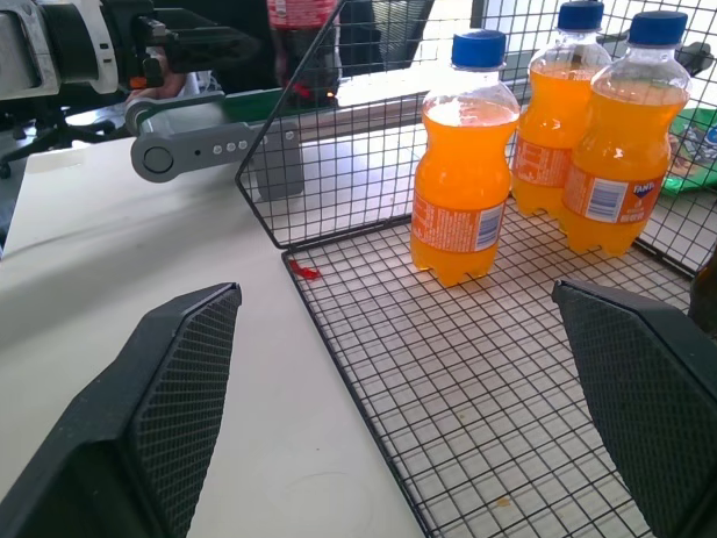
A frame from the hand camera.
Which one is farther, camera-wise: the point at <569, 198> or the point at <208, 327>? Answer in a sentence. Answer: I think the point at <569, 198>.
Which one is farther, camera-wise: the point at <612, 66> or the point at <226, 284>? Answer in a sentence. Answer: I think the point at <612, 66>.
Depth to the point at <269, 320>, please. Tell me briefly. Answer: 12.4 inches, roughly.
